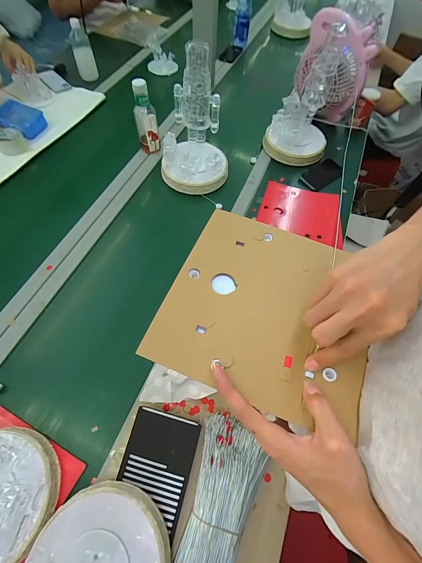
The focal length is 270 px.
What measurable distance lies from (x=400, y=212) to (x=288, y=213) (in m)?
0.403

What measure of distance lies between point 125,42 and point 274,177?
1192mm

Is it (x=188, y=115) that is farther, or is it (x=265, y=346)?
(x=188, y=115)

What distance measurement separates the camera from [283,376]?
0.877 ft

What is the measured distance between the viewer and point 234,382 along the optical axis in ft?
0.861

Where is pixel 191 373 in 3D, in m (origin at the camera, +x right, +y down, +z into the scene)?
(-0.020, 0.090, 0.267)

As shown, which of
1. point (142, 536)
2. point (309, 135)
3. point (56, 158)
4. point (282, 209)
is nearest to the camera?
point (142, 536)

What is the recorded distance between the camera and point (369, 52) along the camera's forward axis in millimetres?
831

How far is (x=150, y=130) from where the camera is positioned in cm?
87.5

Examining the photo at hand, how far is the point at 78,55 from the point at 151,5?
1082 mm

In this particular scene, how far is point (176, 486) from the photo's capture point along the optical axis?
49.0 cm

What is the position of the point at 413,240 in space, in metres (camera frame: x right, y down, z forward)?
(0.182, -0.037, 0.245)

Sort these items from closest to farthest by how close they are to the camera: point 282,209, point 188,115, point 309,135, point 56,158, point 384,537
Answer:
point 384,537
point 188,115
point 282,209
point 309,135
point 56,158

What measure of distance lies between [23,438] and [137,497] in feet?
0.757

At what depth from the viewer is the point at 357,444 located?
0.761 feet

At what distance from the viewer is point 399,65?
133.2 cm

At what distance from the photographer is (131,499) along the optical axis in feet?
1.454

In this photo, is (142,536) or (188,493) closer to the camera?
(142,536)

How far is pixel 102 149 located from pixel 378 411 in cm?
131.9

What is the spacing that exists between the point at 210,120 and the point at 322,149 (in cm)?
41.7

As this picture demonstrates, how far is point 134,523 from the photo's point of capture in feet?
1.413

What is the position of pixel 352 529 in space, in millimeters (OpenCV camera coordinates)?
(112, 196, 215)

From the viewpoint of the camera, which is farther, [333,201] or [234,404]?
[333,201]
